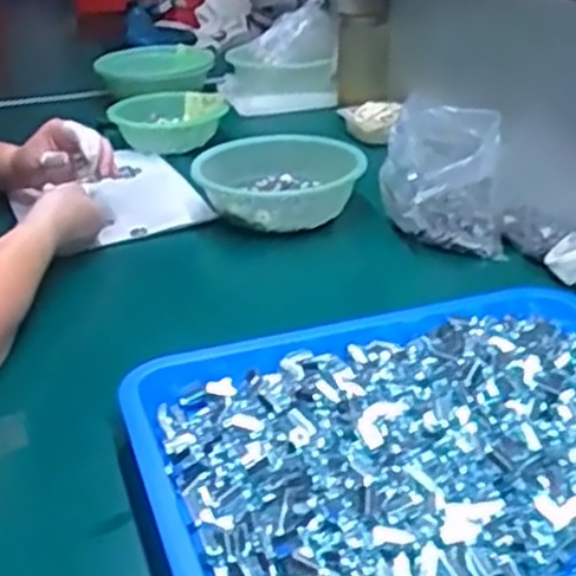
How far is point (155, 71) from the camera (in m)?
1.364
